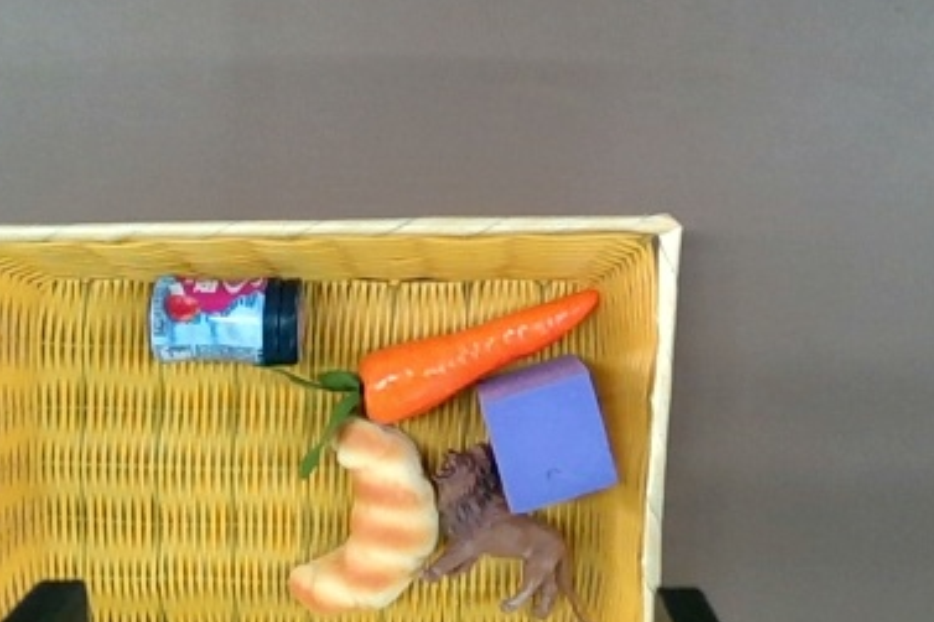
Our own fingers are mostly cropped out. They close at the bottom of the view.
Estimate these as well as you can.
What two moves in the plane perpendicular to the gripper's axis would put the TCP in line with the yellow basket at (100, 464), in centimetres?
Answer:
Left: 19 centimetres, down: 11 centimetres.
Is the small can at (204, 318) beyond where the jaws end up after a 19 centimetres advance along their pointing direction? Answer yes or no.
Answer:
Yes.
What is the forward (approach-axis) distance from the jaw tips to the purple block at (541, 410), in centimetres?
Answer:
33 centimetres.
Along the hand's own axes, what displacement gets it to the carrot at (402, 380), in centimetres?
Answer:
Left: 1 centimetre, down: 5 centimetres, forward: 36 centimetres.
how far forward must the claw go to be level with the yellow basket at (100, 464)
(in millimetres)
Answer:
390 millimetres.
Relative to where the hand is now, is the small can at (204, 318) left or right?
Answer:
Left.
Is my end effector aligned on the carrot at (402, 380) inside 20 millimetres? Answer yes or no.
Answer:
No.
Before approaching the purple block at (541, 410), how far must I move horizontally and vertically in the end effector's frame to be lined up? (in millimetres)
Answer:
Right: 64 millimetres, down: 58 millimetres.
